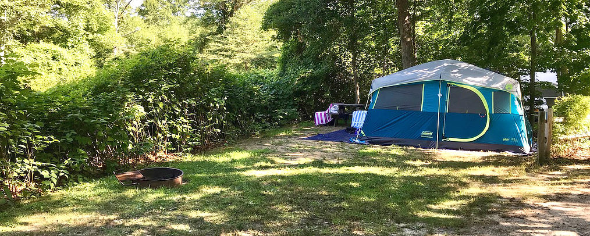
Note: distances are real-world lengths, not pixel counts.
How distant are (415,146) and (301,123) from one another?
16.5 feet

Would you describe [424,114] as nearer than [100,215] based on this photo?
No

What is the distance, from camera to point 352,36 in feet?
39.2

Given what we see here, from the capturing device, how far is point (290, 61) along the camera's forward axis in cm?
1371

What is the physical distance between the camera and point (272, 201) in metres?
3.48

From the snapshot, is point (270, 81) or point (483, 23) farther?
point (270, 81)

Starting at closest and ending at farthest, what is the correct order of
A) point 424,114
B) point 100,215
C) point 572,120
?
1. point 100,215
2. point 572,120
3. point 424,114

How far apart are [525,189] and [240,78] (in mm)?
6416

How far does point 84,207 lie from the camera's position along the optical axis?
3.32m

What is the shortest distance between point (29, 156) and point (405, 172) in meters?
4.07

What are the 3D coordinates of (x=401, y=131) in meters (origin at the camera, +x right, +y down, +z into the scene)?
(1.96, 0.24, 6.99)

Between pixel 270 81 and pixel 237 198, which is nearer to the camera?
pixel 237 198

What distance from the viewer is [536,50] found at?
23.2 feet

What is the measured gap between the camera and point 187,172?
15.4ft

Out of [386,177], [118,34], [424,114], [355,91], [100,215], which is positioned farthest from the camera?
[118,34]

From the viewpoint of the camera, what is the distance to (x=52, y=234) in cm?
269

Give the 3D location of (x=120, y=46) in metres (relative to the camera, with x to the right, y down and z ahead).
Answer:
(-9.19, -3.79, 20.00)

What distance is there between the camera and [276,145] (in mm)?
7188

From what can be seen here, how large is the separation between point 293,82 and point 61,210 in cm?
890

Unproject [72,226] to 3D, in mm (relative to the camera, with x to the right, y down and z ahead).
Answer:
(-1666, 817, 2840)

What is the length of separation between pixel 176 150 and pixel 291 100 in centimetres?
577

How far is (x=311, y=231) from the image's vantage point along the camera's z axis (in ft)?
8.94

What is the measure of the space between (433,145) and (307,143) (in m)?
2.30
